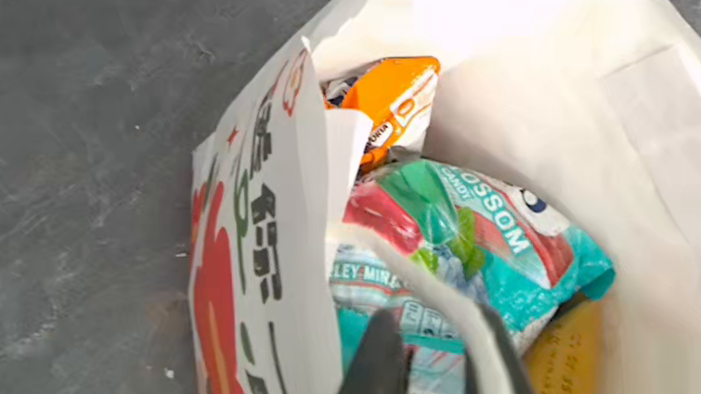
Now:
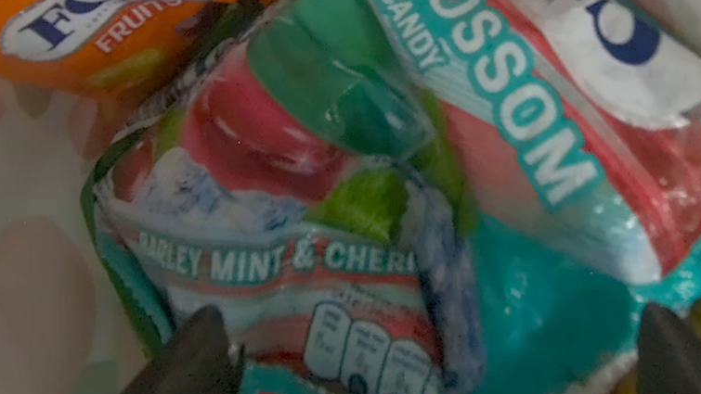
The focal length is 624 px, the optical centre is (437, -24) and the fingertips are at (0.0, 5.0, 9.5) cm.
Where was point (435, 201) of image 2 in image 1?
[462, 258]
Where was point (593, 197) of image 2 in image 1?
[528, 253]
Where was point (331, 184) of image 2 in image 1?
[416, 247]
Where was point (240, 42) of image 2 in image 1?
[370, 180]
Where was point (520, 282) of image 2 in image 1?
[504, 278]
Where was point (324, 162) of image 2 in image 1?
[416, 234]
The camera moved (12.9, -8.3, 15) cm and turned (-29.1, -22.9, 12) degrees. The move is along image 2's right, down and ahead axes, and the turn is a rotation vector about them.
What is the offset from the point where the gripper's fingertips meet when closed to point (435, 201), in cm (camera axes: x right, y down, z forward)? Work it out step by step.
In image 1: (462, 258)
Lens distortion: small
With the camera's turn undone = (462, 258) rotated by (29.1, 22.9, -12) degrees = (748, -106)
Shift in x = 748 - 435 = 313 px
Pixels from centre = 748 - 437 = 311 px
Depth = (focal length × move right - pixels from centre × move ahead) / shift = (624 × 12.9 - 311 × 15) / 313 = (8049.6 - 4665) / 313 = 3384.6 / 313 = 10.8 cm
Right of the camera ≈ 0.0 cm
Down from the camera ≈ 3.7 cm
Offset = (right, down, depth) - fingertips = (0.0, 3.7, 10.8) - (0.0, 5.0, 9.5) = (0.0, -1.3, 1.3) cm
Between the fingers? no
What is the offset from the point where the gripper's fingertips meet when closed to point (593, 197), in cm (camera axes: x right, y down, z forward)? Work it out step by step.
In image 1: (528, 253)
Lens distortion: small, but non-square pixels can throw off triangulation
Depth ≈ 10.4 cm
Right of the camera ≈ 2.6 cm
Down from the camera ≈ 3.5 cm
Offset = (right, down, depth) - fingertips = (2.6, 3.5, 10.4) - (0.0, 5.0, 9.5) = (2.6, -1.5, 0.9) cm
Between the fingers? maybe
